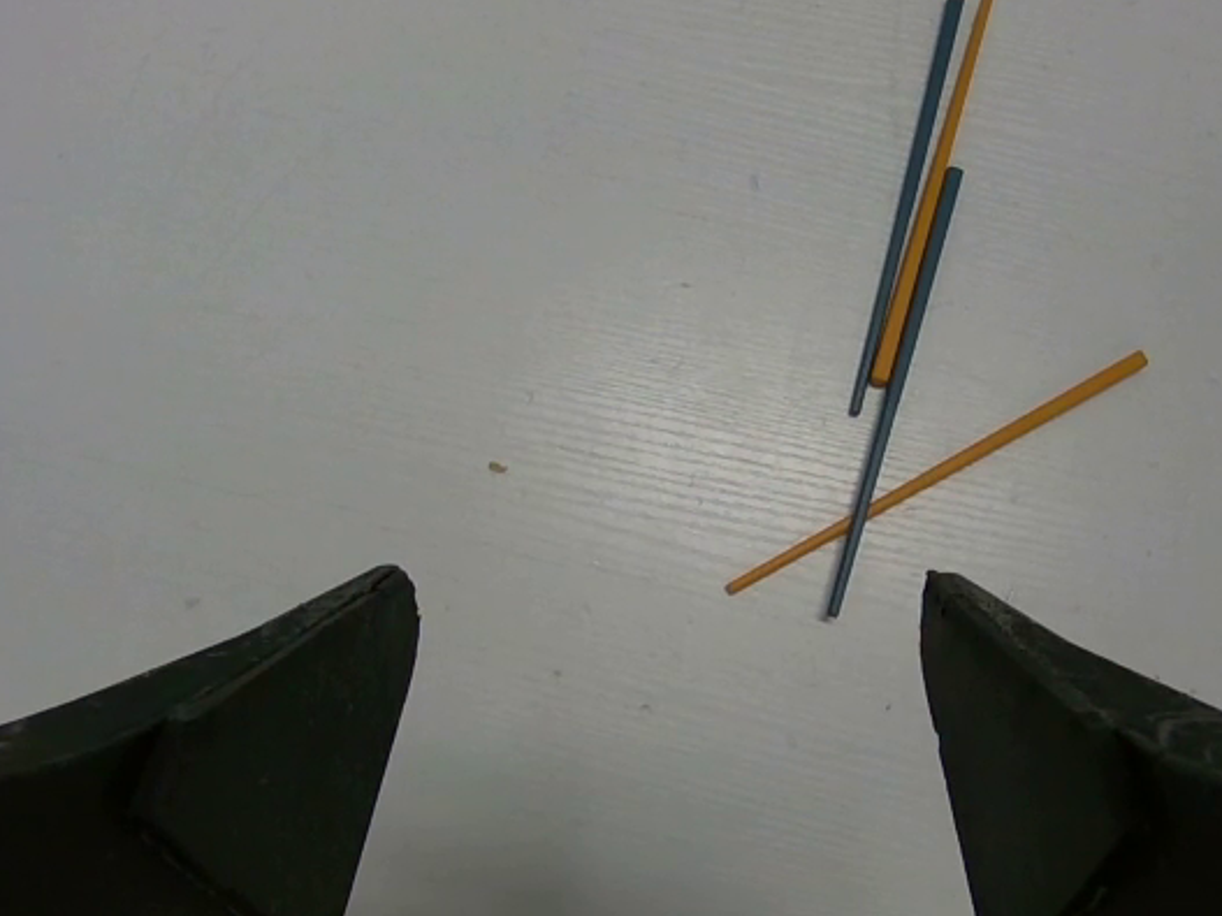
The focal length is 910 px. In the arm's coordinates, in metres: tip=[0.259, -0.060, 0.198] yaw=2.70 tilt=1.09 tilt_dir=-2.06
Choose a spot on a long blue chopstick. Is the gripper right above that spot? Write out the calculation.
Long blue chopstick: at (954, 3)
Where the gripper would land: (642, 636)
Error right in the picture: about 0.126 m
Error up in the picture: about 0.260 m
Picture right, in the arm's axes = (cos(yaw), sin(yaw)) = (cos(2.70), sin(2.70)) = (-0.904, 0.427)
Picture up, in the arm's axes = (-sin(yaw), cos(yaw)) = (-0.427, -0.904)
Move = error right * picture right + error up * picture up = 0.126 * (-0.904, 0.427) + 0.260 * (-0.427, -0.904) = (-0.225, -0.181) m
Goal = tip + move = (0.259, -0.060) + (-0.225, -0.181) = (0.034, -0.241) m
Distance to move = sqrt((-0.225)^2 + (-0.181)^2) = 0.289 m
Lined up (within 0.02 m)? 0.289 >= 0.02, so no
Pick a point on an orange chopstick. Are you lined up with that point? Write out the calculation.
Orange chopstick: at (1128, 365)
Where the gripper would land: (642, 636)
Error right in the picture: about 0.188 m
Error up in the picture: about 0.105 m
Picture right, in the arm's axes = (cos(yaw), sin(yaw)) = (cos(2.70), sin(2.70)) = (-0.904, 0.427)
Picture up, in the arm's axes = (-sin(yaw), cos(yaw)) = (-0.427, -0.904)
Move = error right * picture right + error up * picture up = 0.188 * (-0.904, 0.427) + 0.105 * (-0.427, -0.904) = (-0.215, -0.015) m
Goal = tip + move = (0.259, -0.060) + (-0.215, -0.015) = (0.044, -0.075) m
Distance to move = sqrt((-0.215)^2 + (-0.015)^2) = 0.216 m
Lined up (within 0.02 m)? 0.216 >= 0.02, so no
